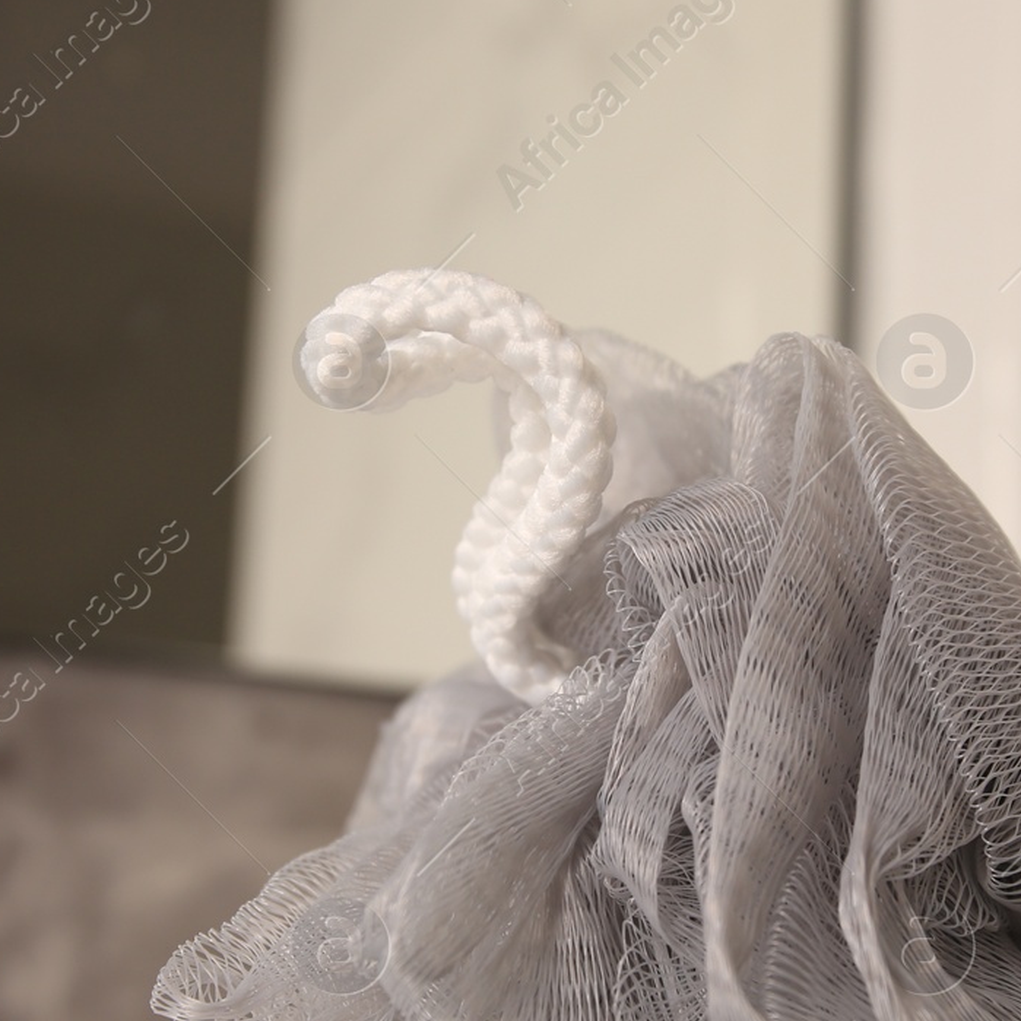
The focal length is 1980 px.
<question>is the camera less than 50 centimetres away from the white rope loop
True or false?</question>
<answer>True</answer>
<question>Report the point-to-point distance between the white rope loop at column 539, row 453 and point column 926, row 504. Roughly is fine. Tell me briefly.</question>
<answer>Somewhere around 4 centimetres.</answer>
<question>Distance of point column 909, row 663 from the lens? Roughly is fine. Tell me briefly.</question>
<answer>Approximately 20 centimetres.</answer>
